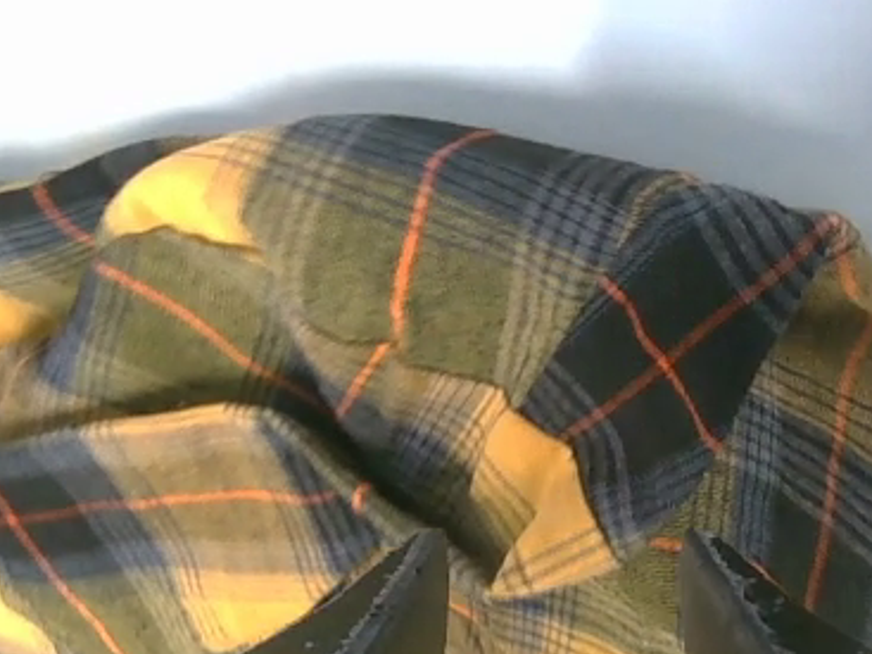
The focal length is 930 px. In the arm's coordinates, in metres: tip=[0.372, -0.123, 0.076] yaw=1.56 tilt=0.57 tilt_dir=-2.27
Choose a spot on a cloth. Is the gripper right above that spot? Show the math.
Cloth: at (129, 398)
Going straight down, the gripper lands at: (587, 496)
Error right in the picture ≈ -0.130 m
Error up in the picture ≈ -0.019 m (measured in the arm's xy plane; from this camera angle, the point appears above the landing spot)
Picture right, in the arm's axes = (cos(yaw), sin(yaw)) = (cos(1.56), sin(1.56)) = (0.011, 1.000)
Picture up, in the arm's axes = (-sin(yaw), cos(yaw)) = (-1.000, 0.011)
Move = error right · picture right + error up · picture up = -0.130 · (0.011, 1.000) + (-0.019) · (-1.000, 0.011) = (0.018, -0.130) m
New position = tip + move = (0.372, -0.123) + (0.018, -0.130) = (0.390, -0.253) m
Length of the move = √(0.018² + (-0.130)²) = 0.131 m
Lined up (within 0.02 m)? 0.131 ≥ 0.02, so no
